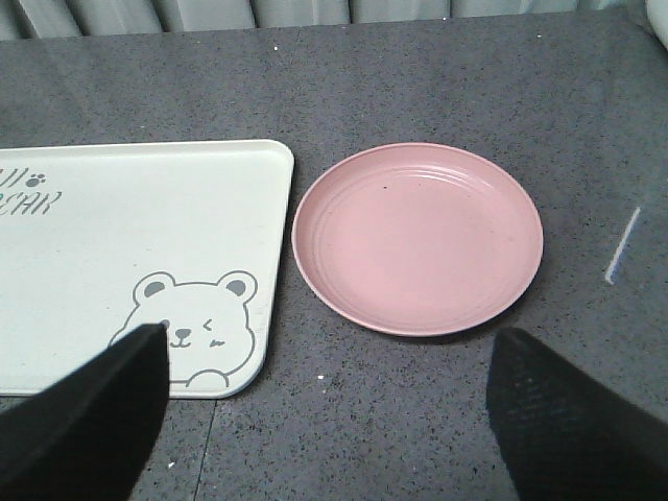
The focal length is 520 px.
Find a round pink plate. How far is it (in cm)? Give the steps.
Location: (419, 237)
Edge pixels: (292, 239), (542, 239)
Apparent size = 542 - 292 = 250 px
Physical size ≈ 19.8 cm
Distance from the camera = focal length · physical size / apparent size = 520 · 19.8 / 250 = 41.2 cm
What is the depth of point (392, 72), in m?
0.62
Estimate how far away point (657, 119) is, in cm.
52.2
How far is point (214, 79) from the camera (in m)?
0.64
